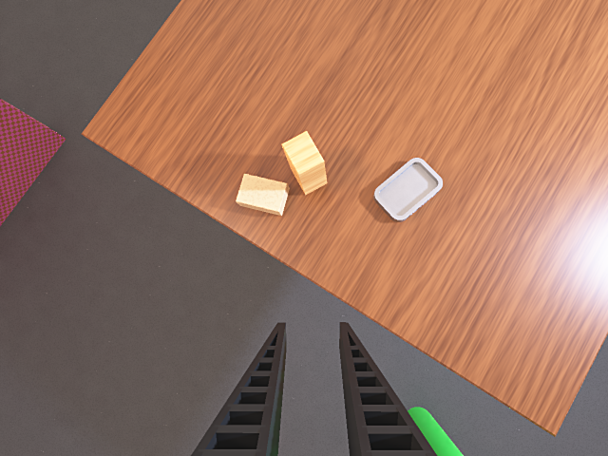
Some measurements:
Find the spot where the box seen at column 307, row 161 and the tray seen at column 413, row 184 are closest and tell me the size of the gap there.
6.3 centimetres
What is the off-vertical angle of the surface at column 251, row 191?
90°
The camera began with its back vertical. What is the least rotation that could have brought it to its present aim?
77°
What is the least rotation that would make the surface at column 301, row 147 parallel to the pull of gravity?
90°
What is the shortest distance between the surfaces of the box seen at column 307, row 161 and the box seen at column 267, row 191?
1.4 centimetres
